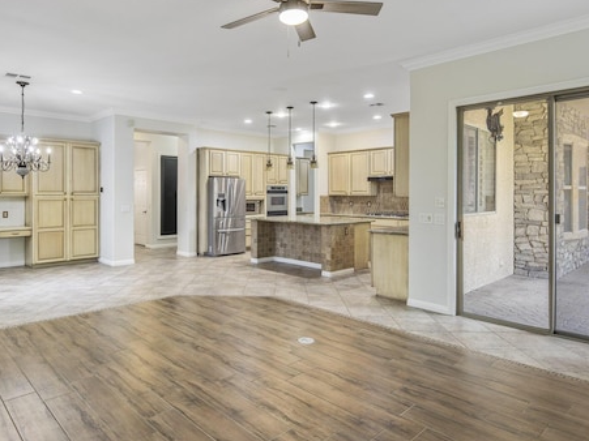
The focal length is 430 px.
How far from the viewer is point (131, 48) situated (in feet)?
14.6

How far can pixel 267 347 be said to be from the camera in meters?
3.66

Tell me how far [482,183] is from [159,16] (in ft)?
14.4

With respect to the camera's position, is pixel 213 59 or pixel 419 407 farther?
pixel 213 59

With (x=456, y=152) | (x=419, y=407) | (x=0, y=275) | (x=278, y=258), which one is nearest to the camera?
(x=419, y=407)

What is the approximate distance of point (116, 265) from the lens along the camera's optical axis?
24.8 feet

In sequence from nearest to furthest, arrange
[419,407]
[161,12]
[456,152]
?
[419,407] < [161,12] < [456,152]

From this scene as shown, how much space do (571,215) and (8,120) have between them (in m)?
8.51

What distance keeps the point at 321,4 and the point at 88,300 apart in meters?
4.29

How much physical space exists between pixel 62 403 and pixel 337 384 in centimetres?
181

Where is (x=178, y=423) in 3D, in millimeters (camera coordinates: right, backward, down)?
(-673, -2363, 1173)

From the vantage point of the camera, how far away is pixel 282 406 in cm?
261

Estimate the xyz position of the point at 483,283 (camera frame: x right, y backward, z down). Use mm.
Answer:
(2523, -5864, 861)

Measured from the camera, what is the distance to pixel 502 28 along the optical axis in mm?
4060

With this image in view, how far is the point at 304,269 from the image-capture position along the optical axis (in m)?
7.61

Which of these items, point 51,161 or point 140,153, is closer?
point 51,161

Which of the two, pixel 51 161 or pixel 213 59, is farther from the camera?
pixel 51 161

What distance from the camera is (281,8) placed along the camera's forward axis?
2.90 meters

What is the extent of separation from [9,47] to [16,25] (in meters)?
0.68

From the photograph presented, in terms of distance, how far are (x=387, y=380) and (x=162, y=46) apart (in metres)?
3.82

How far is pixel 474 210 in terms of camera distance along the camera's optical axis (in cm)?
557

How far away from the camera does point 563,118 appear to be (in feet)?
14.5

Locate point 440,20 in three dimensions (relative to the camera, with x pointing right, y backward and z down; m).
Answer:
(1.26, -3.89, -1.74)
